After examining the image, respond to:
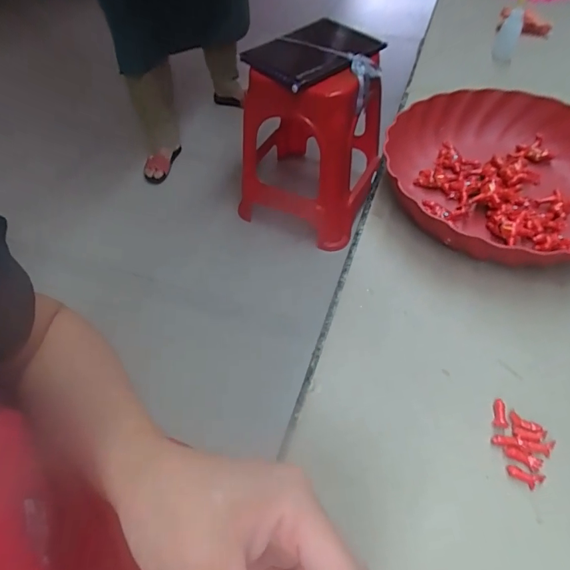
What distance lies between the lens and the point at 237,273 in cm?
165.5

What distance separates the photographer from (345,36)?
129.0 cm

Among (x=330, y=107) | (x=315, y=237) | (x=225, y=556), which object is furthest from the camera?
(x=315, y=237)

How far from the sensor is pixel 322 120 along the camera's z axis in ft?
3.476

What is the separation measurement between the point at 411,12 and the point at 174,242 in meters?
1.586

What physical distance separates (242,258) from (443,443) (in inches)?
53.89

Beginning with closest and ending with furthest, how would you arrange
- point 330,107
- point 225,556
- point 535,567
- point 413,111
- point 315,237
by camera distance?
point 225,556
point 535,567
point 413,111
point 330,107
point 315,237

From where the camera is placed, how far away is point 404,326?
0.358 meters

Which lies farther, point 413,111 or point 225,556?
point 413,111

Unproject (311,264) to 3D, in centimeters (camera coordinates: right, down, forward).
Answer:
(8.6, -6.9, 139.6)

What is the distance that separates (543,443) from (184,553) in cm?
25.3

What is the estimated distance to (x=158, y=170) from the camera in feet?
5.028

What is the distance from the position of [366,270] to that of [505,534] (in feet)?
0.718

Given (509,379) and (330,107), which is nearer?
(509,379)

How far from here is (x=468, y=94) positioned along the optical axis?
0.475m

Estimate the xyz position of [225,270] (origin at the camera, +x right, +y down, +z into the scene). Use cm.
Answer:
(-23.3, -5.9, 166.8)

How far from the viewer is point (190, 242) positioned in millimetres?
1663

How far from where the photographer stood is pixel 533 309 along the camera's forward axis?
36.4 cm

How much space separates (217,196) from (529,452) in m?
1.495

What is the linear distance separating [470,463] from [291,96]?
924 millimetres

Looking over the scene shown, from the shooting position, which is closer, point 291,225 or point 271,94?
point 271,94

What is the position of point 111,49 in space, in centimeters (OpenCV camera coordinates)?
(-62.3, -84.5, 153.4)

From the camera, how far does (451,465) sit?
0.966 ft
